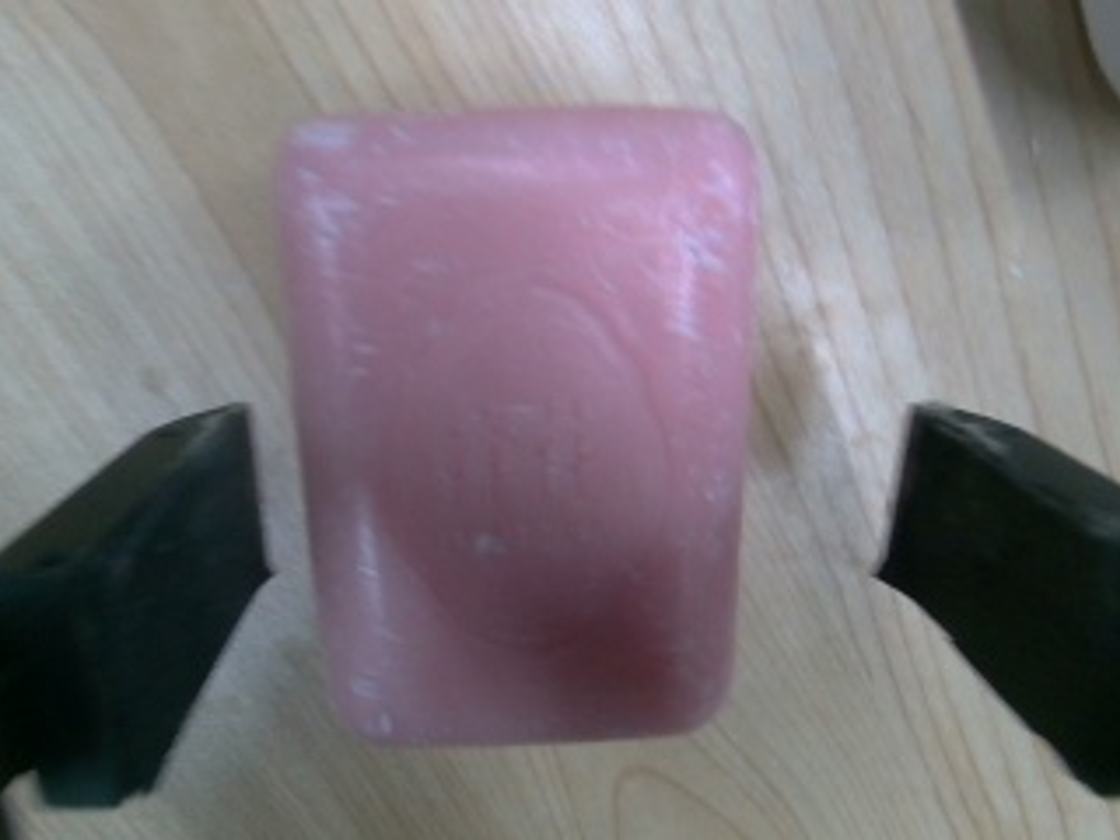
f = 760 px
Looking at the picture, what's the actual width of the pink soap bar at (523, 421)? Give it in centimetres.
4.4 centimetres
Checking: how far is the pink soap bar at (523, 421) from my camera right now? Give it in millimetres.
70 millimetres
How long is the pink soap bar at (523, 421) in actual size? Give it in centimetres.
6.6 centimetres
